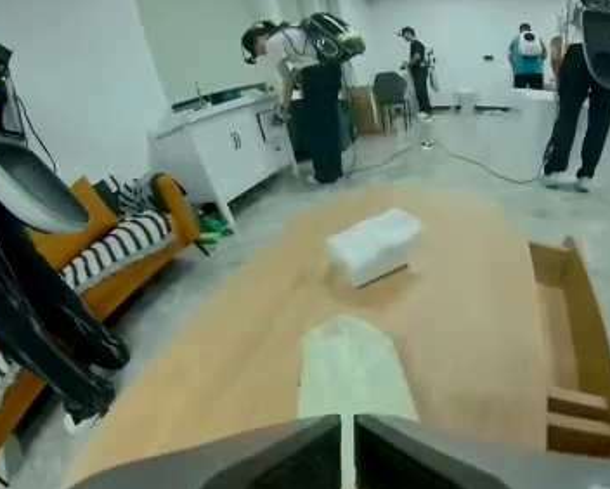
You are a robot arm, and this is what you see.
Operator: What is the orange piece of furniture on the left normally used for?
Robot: Sitting or lounging
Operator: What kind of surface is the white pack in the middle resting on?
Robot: It is resting on a light wooden tabletop with a rounded end.
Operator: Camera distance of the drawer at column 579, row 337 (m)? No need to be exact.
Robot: 0.3
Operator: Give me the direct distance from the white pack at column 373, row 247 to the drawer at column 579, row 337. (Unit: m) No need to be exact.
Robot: 0.4
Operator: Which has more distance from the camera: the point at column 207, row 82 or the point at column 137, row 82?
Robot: point at column 207, row 82
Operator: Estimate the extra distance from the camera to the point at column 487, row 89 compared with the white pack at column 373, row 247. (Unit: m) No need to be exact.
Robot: 3.3
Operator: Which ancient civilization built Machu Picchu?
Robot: Machu Picchu was built by the Inca in the 15th century.
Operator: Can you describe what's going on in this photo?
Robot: A gripper is held over a light wooden table with a white pack and a pale, flat item on it. Behind the table, several people wearing backpacks are standing around a bright room, and one is bending over a white cabinet. An orange sofa with a striped covering is on the left.
